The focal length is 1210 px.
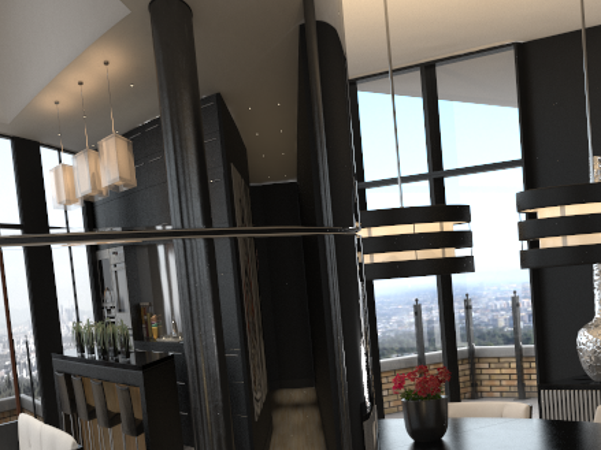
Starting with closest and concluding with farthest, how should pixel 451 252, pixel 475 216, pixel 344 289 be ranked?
pixel 344 289
pixel 451 252
pixel 475 216

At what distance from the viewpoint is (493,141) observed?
7.47 m

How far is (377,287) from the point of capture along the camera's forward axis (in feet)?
27.0

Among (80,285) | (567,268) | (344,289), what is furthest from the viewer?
(567,268)

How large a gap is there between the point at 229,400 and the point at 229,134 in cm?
23

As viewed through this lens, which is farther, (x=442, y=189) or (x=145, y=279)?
(x=442, y=189)

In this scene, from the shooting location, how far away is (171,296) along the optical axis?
1.05 meters

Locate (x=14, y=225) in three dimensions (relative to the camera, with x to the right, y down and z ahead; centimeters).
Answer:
(-22, 0, 97)

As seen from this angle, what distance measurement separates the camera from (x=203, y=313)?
3.49 feet

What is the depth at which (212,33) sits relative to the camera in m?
1.11

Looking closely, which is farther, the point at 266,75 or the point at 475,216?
the point at 475,216

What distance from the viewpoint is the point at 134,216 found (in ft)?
3.38

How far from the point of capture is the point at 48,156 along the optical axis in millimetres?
993

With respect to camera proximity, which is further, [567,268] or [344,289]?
[567,268]

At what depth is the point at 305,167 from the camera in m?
1.20

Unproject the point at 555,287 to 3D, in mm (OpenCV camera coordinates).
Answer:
(1517, 364, 7152)

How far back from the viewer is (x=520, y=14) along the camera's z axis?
6.52 metres

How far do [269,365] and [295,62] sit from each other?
0.97 ft

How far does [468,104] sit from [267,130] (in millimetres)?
6576

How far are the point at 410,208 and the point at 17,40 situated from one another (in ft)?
11.8

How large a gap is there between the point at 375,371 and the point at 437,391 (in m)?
3.65

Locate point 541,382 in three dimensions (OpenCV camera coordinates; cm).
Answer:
(145, 94, 719)

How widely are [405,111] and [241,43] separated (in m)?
6.91
